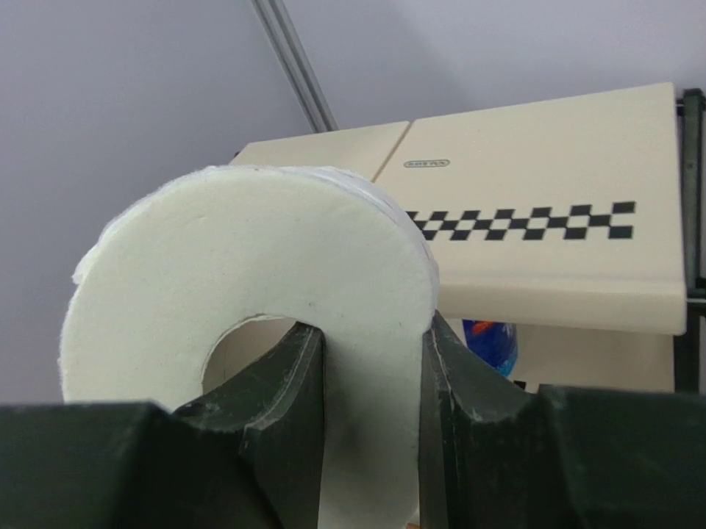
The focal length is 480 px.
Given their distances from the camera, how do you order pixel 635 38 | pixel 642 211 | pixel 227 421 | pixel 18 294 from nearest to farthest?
pixel 227 421
pixel 642 211
pixel 635 38
pixel 18 294

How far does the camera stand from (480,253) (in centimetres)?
29.9

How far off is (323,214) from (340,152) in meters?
0.406

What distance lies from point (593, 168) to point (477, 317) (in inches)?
5.64

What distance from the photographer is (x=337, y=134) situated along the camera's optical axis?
21.42 inches

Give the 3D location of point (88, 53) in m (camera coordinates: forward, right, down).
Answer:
(0.553, -0.305, -0.245)

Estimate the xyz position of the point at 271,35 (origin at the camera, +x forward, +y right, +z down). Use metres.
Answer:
(0.710, -0.122, -0.343)

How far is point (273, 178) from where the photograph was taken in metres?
0.109

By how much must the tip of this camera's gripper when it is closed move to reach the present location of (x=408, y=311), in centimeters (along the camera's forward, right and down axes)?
(-3.2, 0.9, -0.5)

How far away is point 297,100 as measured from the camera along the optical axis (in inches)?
30.36

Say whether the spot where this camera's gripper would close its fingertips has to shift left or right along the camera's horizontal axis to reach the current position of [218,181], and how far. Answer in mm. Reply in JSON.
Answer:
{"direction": "left", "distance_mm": 35}

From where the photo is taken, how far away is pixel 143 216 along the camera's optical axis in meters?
0.112

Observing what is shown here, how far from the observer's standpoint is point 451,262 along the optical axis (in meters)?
0.301

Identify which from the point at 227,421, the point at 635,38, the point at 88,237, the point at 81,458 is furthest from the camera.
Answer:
the point at 88,237

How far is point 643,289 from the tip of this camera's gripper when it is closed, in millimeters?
165

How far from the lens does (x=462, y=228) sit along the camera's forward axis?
1.069 feet

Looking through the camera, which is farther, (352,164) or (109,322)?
(352,164)

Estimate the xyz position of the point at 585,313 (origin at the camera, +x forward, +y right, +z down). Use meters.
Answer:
(0.246, 0.123, 0.026)

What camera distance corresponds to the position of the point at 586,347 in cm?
44.4

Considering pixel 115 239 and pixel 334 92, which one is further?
pixel 334 92

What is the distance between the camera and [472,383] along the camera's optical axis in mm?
84

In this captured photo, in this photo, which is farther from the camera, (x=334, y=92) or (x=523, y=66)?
(x=334, y=92)

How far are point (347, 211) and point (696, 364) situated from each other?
0.354 meters

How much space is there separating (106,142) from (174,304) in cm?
54.8

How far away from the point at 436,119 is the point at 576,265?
0.864ft

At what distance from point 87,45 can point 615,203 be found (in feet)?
1.896

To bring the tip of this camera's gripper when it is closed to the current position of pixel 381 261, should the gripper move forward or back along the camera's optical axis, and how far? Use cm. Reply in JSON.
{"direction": "back", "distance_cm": 3.5}
